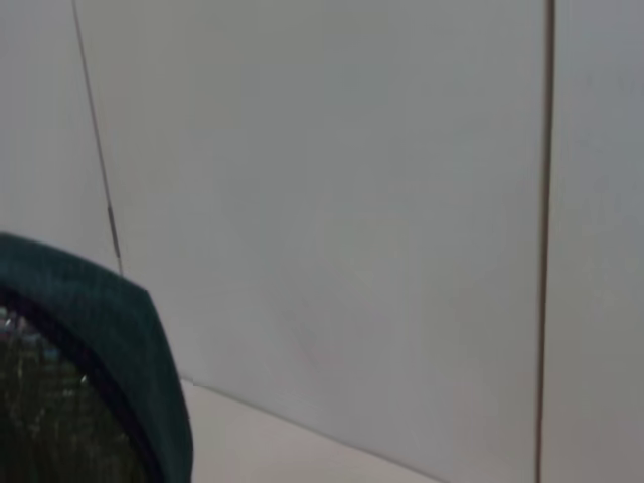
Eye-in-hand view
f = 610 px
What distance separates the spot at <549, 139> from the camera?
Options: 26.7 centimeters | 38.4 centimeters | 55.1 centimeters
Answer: 26.7 centimeters
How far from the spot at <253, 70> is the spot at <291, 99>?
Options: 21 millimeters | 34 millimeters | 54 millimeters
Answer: 34 millimeters
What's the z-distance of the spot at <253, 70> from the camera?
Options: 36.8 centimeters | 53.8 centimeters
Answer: 36.8 centimeters
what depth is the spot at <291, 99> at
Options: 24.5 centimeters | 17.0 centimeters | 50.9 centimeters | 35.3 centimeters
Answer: 35.3 centimeters
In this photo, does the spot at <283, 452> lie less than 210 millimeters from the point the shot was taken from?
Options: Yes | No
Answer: No
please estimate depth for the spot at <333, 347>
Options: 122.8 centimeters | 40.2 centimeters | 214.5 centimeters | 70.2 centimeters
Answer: 40.2 centimeters
